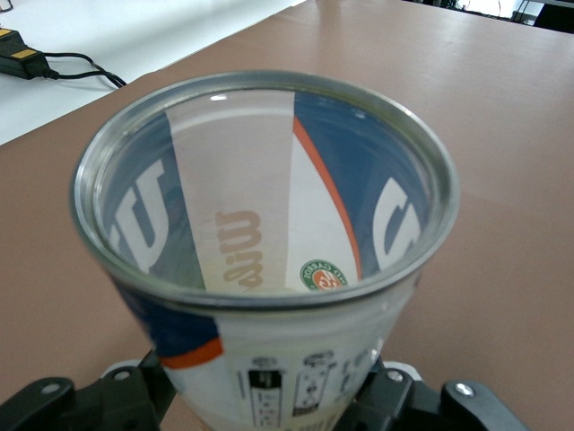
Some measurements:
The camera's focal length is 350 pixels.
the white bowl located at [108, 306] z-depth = not in view
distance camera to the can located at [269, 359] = 3.1 inches
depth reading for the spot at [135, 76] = 22.4 inches
